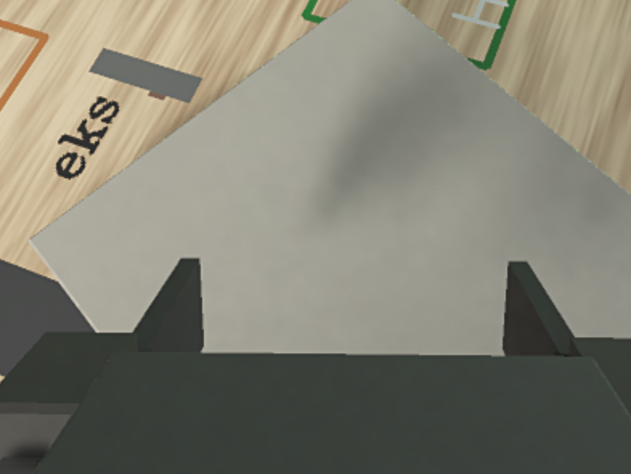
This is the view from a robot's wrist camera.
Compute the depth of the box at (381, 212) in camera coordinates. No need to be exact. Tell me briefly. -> 0.21 metres, roughly.
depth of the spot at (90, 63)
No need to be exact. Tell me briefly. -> 0.29 metres.
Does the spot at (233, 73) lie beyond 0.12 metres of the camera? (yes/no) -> Yes.
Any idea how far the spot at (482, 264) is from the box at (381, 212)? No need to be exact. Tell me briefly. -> Estimated: 0.03 metres.
